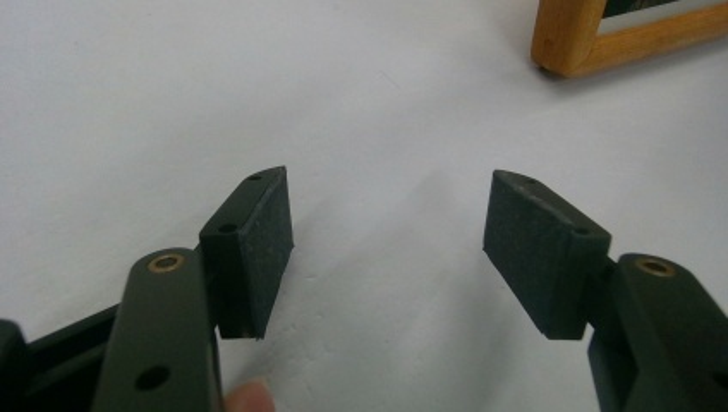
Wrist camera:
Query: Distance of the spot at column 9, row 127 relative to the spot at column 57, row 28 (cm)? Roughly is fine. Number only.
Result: 5
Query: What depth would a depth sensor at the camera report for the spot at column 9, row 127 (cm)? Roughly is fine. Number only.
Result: 12
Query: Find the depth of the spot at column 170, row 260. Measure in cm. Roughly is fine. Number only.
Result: 7
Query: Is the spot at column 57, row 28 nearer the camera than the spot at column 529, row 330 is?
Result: No.
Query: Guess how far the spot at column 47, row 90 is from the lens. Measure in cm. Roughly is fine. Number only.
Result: 13
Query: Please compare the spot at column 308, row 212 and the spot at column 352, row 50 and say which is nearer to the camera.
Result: spot at column 308, row 212
